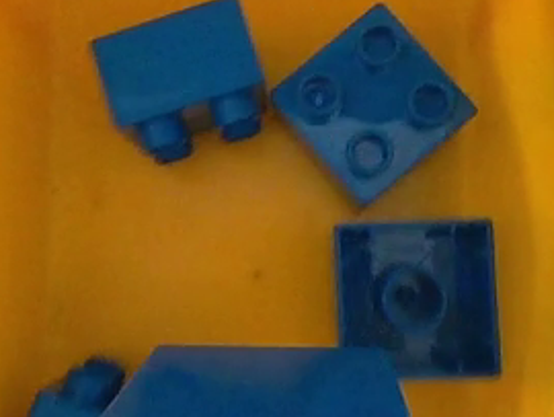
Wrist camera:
[request] How far into the scene is pixel (x=308, y=395), counting from the camera? I need it in cm. Leave out the unit.
[reply] 8
[request] Taking depth into account, what's the distance between pixel (x=552, y=263) and pixel (x=195, y=120)? I need it in cm. Leave out the unit.
[reply] 8
[request] what depth is pixel (x=358, y=387) at
I need it in cm. Leave out the unit.
[reply] 9
[request] Estimate how far from the lens pixel (x=552, y=263) is. I need it in cm. Leave out the unit.
[reply] 13
[request] How far is pixel (x=378, y=140) from where the picture was taken? I need it in cm. Leave out the unit.
[reply] 17
